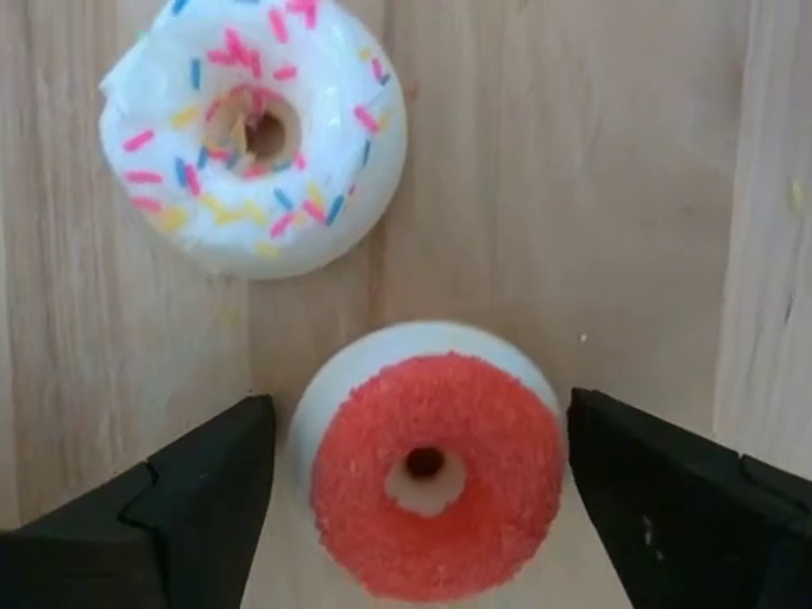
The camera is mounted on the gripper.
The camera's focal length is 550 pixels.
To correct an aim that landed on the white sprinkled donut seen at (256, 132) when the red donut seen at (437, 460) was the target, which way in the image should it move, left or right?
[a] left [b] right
b
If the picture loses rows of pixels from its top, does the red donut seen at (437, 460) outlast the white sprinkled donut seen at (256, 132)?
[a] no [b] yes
b
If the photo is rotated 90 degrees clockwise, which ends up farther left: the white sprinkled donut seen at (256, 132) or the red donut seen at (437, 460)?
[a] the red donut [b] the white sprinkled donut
a
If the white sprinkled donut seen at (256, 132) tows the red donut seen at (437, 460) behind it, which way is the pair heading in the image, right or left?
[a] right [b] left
b
